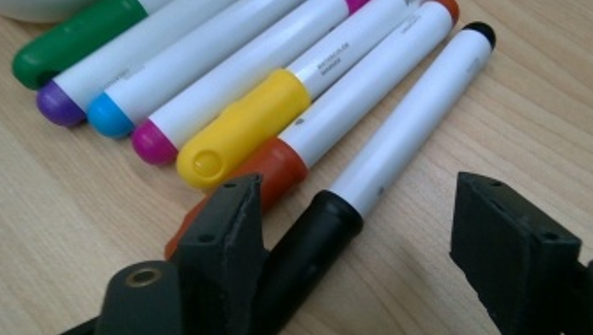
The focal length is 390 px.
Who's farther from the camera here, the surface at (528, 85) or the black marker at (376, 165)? The surface at (528, 85).
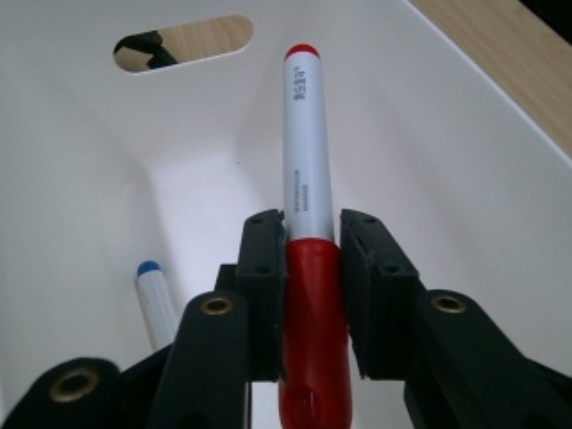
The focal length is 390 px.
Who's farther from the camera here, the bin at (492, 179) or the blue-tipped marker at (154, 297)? The blue-tipped marker.
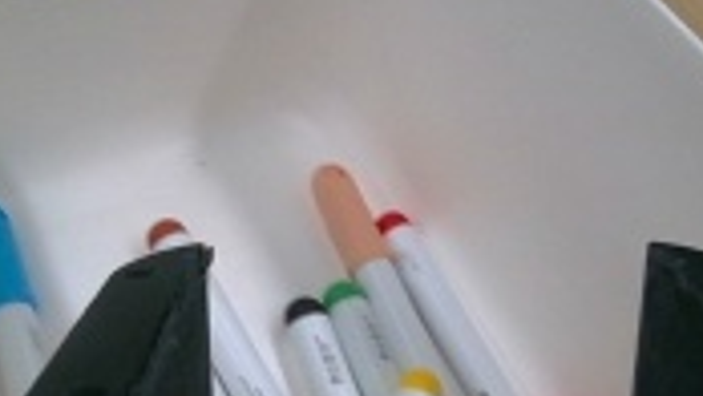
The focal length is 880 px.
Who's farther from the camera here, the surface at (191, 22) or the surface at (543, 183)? The surface at (191, 22).
